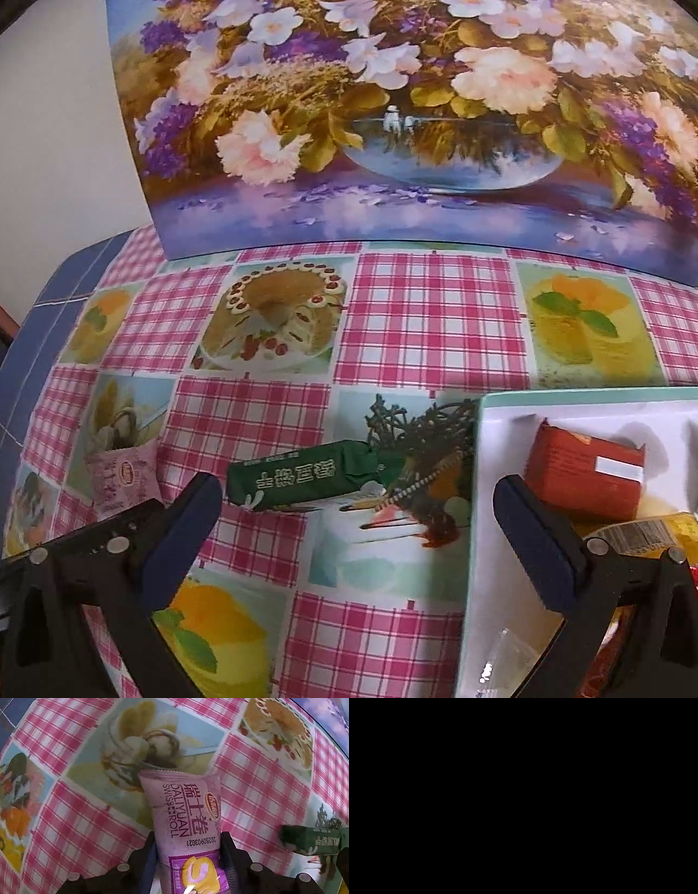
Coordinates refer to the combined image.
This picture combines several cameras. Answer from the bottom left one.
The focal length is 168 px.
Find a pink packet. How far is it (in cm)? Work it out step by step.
Location: (185, 821)
Endpoints: (155, 842), (220, 834)
Apparent size = sqrt((220 - 155)**2 + (842 - 834)**2) = 65 px
Actual size ~ 4.1 cm
Distance = focal length * actual size / apparent size = 168 * 4.1 / 65 = 10.6 cm
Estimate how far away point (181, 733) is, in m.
0.152
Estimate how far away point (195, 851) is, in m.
0.094
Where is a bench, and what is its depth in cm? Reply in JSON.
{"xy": [79, 714], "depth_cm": 13.9}
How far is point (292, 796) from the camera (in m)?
0.160
